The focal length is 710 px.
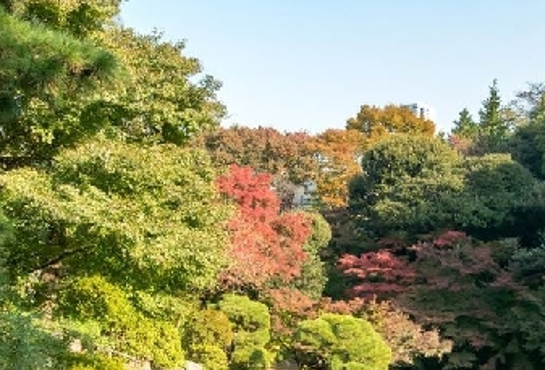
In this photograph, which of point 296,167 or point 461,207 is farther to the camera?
point 296,167

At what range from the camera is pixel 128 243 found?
7979mm

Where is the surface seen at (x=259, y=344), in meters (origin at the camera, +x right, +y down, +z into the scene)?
(-0.23, 2.93, 12.93)

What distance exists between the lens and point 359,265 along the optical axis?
18365 millimetres

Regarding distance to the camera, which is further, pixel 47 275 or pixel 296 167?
pixel 296 167

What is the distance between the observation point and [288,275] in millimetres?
14945

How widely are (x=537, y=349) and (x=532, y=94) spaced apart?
19.9 m

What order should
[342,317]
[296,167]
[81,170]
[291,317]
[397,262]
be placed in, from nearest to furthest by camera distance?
[81,170] → [342,317] → [291,317] → [397,262] → [296,167]

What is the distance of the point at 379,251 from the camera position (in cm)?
1901

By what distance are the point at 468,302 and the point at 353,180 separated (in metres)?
6.76

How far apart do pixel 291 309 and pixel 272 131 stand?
15408 mm

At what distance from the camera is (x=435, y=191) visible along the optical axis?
19247mm

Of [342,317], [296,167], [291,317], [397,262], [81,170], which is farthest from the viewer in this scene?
[296,167]

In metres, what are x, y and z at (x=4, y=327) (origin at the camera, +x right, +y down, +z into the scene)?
(-2.05, 1.11, 5.68)

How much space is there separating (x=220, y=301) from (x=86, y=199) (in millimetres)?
5816

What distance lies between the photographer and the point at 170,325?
10.0 m

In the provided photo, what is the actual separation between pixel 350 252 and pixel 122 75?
16429 mm

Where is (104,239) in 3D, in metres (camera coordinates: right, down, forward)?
(-1.83, 0.63, 8.12)

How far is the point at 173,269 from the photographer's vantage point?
8408 mm

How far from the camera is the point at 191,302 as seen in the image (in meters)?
11.4

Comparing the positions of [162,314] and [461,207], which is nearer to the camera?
[162,314]

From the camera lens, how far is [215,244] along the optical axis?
8.76m

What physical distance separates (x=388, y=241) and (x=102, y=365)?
11886mm
